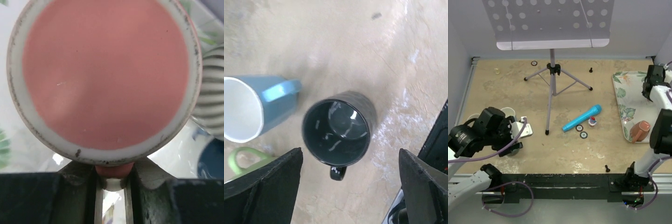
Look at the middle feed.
- 74 millimetres forward along the gripper axis — would that still leave it short of the black mug located at (339, 128)? Reply YES or NO.
- YES.
- Which way is the black mug located at (339, 128), left or right of the gripper jaws?
- Left.
